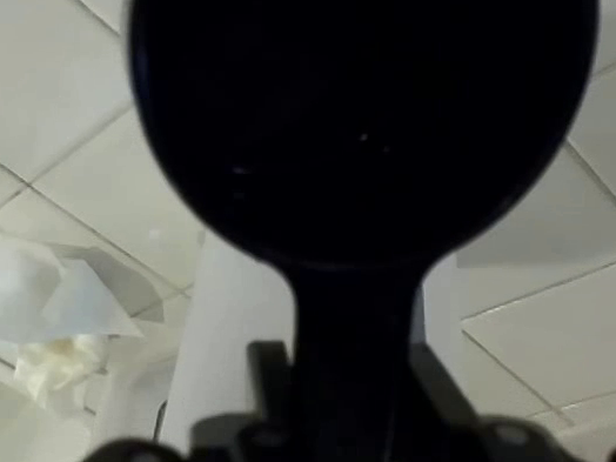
Depth comparison of the crumpled tissue at (28, 289) and the measuring cup at (362, 73): the farther is the crumpled tissue.
The distance of the crumpled tissue at (28, 289) from the measuring cup at (362, 73) is about 36.0 cm.
The camera is separated from the spot at pixel (607, 450) by 57.5 cm.
Measured from the camera, the spot at pixel (610, 154) is 40.7 cm away.
From the camera's viewpoint, the farther of the spot at pixel (564, 327) and the spot at pixel (563, 171) is the spot at pixel (564, 327).
Of the spot at pixel (89, 207) and the spot at pixel (597, 111), the lower depth value goes to the spot at pixel (597, 111).
